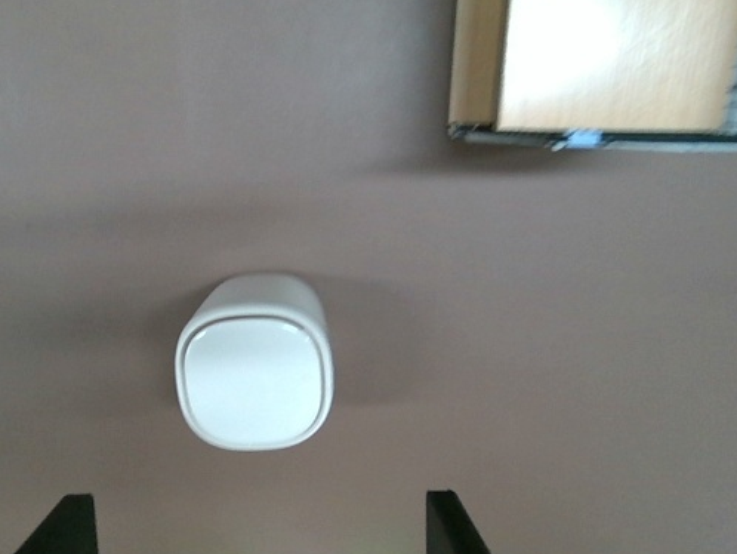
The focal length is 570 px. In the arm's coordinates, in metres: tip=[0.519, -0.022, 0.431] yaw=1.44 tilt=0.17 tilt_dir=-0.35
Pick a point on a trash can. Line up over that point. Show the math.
Trash can: at (253, 363)
Going straight down, the gripper lands at: (309, 217)
Gap right in the image ≈ -0.045 m
Gap up in the image ≈ -0.098 m
Image right, in the arm's axes = (cos(yaw), sin(yaw)) = (cos(1.44), sin(1.44)) = (0.130, 0.991)
Image up, in the arm's axes = (-sin(yaw), cos(yaw)) = (-0.991, 0.130)
Move = gap right × image right + gap up × image up = -0.045 × (0.130, 0.991) + (-0.098) × (-0.991, 0.130) = (0.091, -0.057) m
New position = tip + move = (0.519, -0.022) + (0.091, -0.057) = (0.610, -0.079) m
Distance to move = √(0.091² + (-0.057)²) = 0.107 m
Lined up before the move (within 0.02 m)? 0.107 ≥ 0.02, so no
